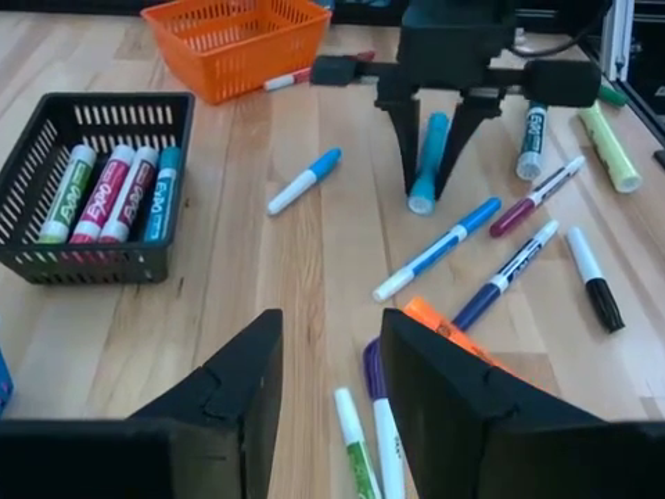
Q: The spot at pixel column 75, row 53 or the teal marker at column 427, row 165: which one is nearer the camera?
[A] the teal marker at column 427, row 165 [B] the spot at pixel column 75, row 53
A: [A] the teal marker at column 427, row 165
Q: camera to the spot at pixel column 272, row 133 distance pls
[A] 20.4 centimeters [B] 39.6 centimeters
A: [B] 39.6 centimeters
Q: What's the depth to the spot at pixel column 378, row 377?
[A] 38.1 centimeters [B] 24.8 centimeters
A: [B] 24.8 centimeters
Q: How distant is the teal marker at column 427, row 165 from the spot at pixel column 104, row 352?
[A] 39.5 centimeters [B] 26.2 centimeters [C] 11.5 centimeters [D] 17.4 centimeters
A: [B] 26.2 centimeters
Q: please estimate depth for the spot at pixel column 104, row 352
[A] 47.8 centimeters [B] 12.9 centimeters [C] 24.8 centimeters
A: [C] 24.8 centimeters
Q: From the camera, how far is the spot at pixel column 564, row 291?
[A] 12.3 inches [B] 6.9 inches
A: [A] 12.3 inches
